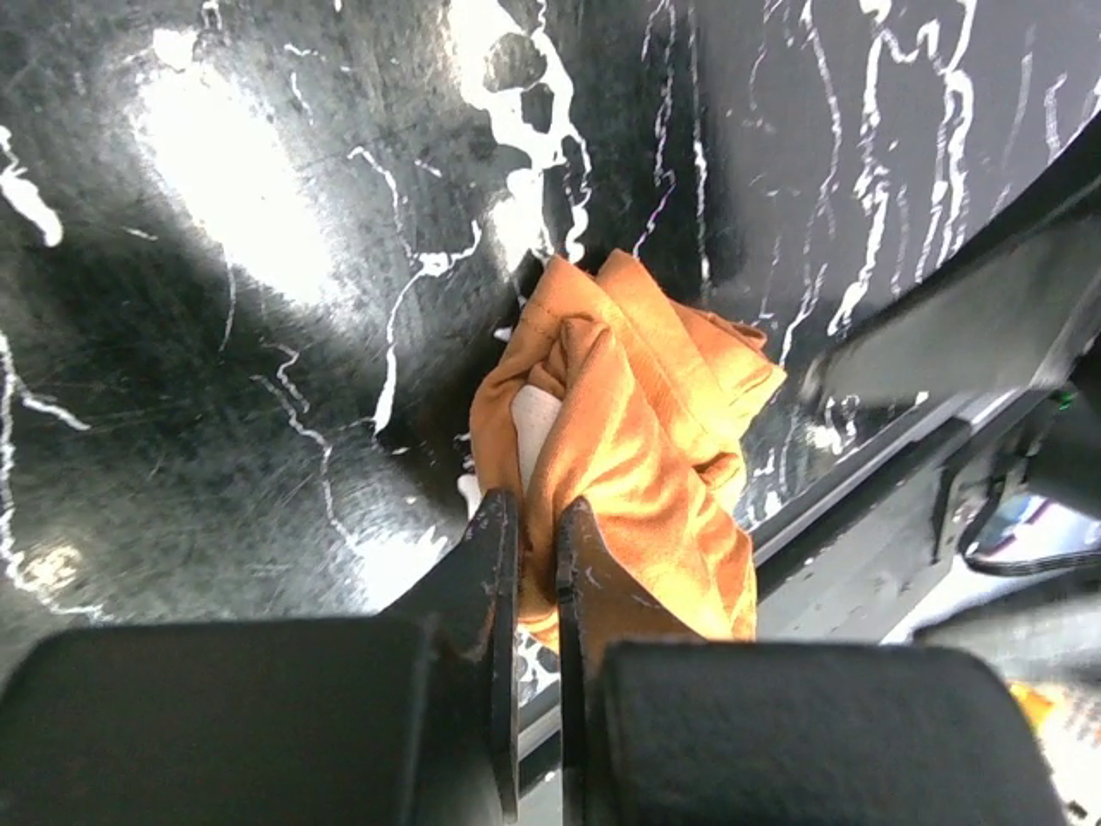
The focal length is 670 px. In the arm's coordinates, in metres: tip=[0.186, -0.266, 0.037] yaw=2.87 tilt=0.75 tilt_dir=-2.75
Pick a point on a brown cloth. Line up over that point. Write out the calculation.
Brown cloth: pixel (663, 382)
Spot straight below the gripper: (478, 456)
Gap right in the image: about 0.042 m
Gap up in the image: about 0.017 m
Image right, in the arm's axes = (cos(yaw), sin(yaw)) = (cos(2.87), sin(2.87)) = (-0.963, 0.268)
Image up, in the arm's axes = (-sin(yaw), cos(yaw)) = (-0.268, -0.963)
Move = gap right * image right + gap up * image up = 0.042 * (-0.963, 0.268) + 0.017 * (-0.268, -0.963) = (-0.045, -0.005) m
Target = tip + move = (0.186, -0.266) + (-0.045, -0.005) = (0.141, -0.271) m
Length of the move = sqrt((-0.045)^2 + (-0.005)^2) = 0.045 m
Lined up to begin with (within 0.02 m)? 0.045 >= 0.02, so no
